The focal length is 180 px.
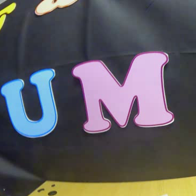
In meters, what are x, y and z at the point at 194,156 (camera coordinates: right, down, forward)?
(0.403, 0.281, 0.608)

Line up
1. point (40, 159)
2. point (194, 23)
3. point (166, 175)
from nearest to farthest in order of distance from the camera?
point (194, 23)
point (166, 175)
point (40, 159)

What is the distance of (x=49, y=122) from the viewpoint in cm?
74.5

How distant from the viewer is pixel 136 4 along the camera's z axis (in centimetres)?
59.4

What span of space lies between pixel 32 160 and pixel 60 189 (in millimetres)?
227

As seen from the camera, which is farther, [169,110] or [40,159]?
[40,159]

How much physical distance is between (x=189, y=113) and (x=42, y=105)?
2.011 feet

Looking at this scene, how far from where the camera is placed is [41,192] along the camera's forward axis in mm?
792

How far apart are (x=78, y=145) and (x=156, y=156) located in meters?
0.353

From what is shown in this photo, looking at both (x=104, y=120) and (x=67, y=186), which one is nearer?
(x=104, y=120)

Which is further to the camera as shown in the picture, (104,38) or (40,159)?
(40,159)

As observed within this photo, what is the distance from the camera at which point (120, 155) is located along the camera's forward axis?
2.293 feet

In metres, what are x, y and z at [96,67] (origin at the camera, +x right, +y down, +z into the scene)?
(-0.013, -0.131, 0.657)

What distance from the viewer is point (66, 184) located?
861 millimetres

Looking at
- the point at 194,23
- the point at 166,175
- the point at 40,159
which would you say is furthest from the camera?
the point at 40,159

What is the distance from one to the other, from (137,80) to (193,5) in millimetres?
425

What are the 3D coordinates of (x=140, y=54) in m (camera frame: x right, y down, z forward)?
(0.142, -0.185, 0.605)

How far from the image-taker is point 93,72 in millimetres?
663

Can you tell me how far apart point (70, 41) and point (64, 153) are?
55.3cm

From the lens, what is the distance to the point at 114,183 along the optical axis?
2.507 feet

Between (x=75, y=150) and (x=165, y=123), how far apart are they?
0.424 m

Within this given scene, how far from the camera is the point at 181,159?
627 millimetres

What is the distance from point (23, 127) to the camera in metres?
0.774
